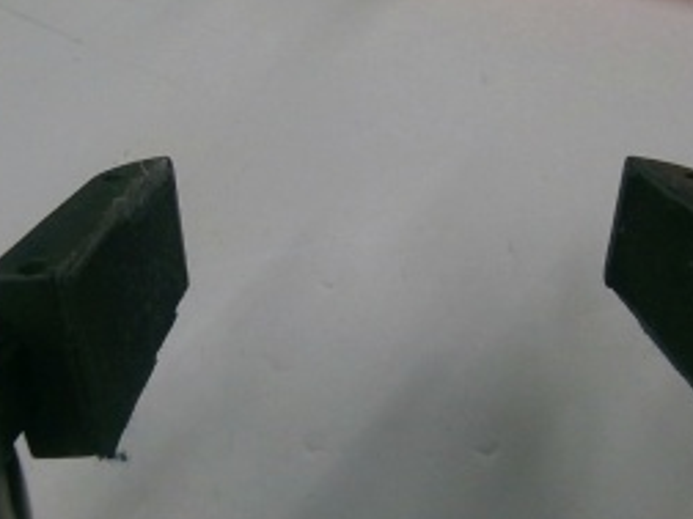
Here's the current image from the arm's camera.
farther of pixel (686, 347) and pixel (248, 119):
pixel (248, 119)
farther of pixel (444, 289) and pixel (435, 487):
pixel (444, 289)
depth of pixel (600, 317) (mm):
127
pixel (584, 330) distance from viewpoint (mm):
126
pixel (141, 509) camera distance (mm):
131
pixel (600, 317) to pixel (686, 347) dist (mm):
40
